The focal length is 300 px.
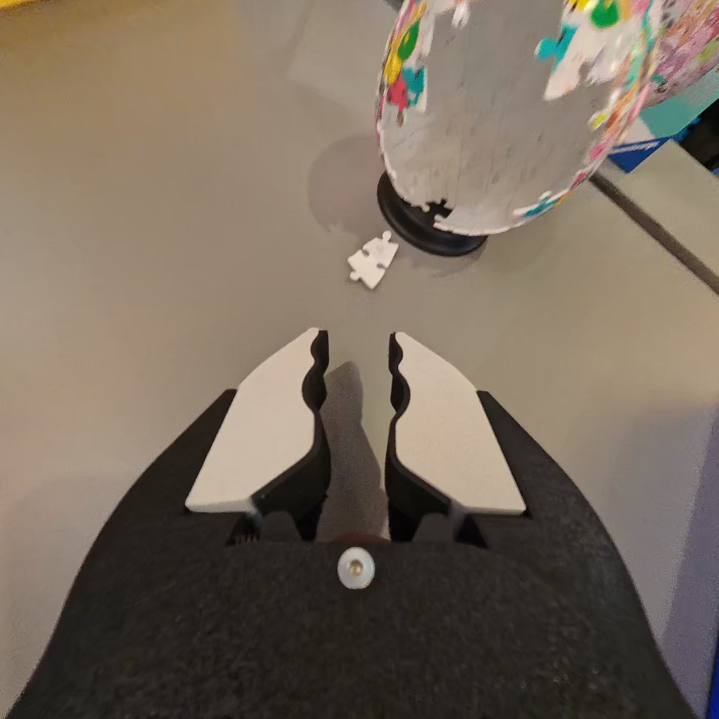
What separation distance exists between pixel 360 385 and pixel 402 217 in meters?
0.122

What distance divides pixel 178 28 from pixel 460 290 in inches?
11.36

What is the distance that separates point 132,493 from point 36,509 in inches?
4.12

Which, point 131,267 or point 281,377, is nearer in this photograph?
point 281,377

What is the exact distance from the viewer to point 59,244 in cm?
15.6

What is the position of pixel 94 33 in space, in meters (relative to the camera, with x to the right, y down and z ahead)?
(-0.181, -0.223, 0.207)

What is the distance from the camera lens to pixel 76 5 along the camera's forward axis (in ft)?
0.693

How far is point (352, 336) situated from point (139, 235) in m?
0.131

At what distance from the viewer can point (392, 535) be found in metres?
0.148

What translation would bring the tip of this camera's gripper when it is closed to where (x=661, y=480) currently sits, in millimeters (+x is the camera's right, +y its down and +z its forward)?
(195, 89, 52)

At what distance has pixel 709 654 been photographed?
164 mm

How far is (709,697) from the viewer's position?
6.18 inches

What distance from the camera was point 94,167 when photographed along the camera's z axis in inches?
6.89

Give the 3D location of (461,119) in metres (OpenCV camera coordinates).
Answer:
(0.045, -0.105, 0.132)

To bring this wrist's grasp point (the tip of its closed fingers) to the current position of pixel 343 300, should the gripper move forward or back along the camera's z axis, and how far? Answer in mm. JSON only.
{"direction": "forward", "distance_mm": 42}

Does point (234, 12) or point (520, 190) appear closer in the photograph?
point (520, 190)

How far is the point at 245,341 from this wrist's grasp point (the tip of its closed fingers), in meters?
0.064

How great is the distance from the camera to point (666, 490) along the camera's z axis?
19.3 centimetres

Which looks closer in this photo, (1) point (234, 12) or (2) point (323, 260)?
(2) point (323, 260)

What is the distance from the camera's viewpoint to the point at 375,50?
0.276m

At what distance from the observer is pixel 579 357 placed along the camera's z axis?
213 mm

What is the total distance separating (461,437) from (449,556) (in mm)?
32

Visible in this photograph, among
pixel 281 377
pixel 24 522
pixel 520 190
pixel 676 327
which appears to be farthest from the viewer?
pixel 676 327

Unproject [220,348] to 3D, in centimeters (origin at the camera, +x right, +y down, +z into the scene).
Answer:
(-7.3, -0.6, 15.8)

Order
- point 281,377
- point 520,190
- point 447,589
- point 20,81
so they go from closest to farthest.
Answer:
point 447,589
point 281,377
point 520,190
point 20,81

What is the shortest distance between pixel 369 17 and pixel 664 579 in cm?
50.1

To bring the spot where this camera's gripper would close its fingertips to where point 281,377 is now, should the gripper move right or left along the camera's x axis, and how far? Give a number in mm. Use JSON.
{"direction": "left", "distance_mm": 25}
